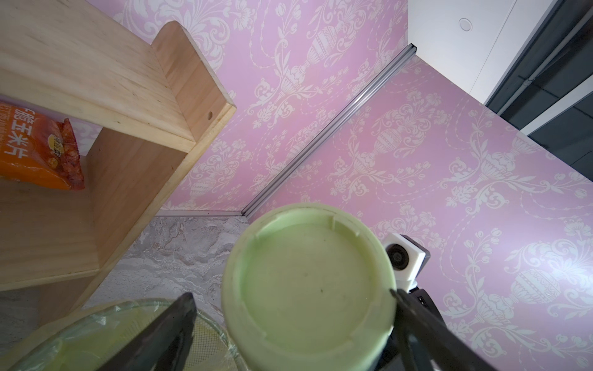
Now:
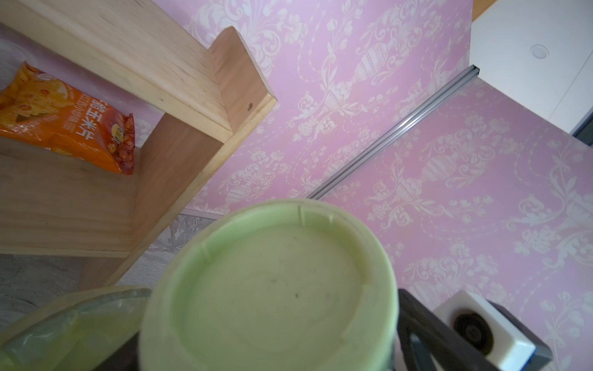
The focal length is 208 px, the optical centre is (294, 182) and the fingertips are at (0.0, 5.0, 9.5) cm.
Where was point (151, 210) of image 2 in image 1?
[116, 224]
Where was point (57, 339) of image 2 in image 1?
[46, 367]
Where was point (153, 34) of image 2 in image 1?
[89, 42]
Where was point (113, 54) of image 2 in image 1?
[57, 83]
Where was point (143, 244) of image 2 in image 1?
[114, 258]
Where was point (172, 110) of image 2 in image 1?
[131, 130]
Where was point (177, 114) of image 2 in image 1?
[136, 133]
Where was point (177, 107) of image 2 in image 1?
[135, 127]
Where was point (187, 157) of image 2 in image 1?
[148, 166]
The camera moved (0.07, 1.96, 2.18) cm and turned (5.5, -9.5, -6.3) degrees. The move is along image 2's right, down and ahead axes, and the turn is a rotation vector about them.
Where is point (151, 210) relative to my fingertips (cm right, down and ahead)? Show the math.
Match in image 1: (116, 224)
Lens distortion: small, but non-square pixels can throw off triangulation
Depth ≈ 26.9 cm
Right of the camera ≈ -18.5 cm
Down from the camera ≈ 3.4 cm
From the fingertips = (right, down, depth) − fingertips = (-18.5, 3.4, 26.9) − (0.0, 5.0, 9.5) = (-18.5, -1.6, 17.4) cm
Between the fingers? no
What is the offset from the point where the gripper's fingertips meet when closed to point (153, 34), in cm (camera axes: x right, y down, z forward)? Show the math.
Match in image 1: (89, 42)
Lens distortion: small
Corrected for the turn = (89, 42) rotated by (-5.5, 9.5, 6.3) degrees = (169, 68)
Parallax in y = 68 − 34 = 34 px
Pixels from centre = 68 − 182 = -114 px
Depth = (focal length × move down − pixels from centre × move ahead) / parallax = (208 × 1.96 − (-114) × 2.18) / 34 = (407.68 − (-248.52)) / 34 = 656.2 / 34 = 19.3 cm
Right of the camera ≈ -13.1 cm
Down from the camera ≈ -12.9 cm
From the fingertips = (right, down, depth) − fingertips = (-13.1, -12.9, 19.3) − (0.0, 5.0, 9.5) = (-13.1, -17.9, 9.8) cm
Between the fingers? no
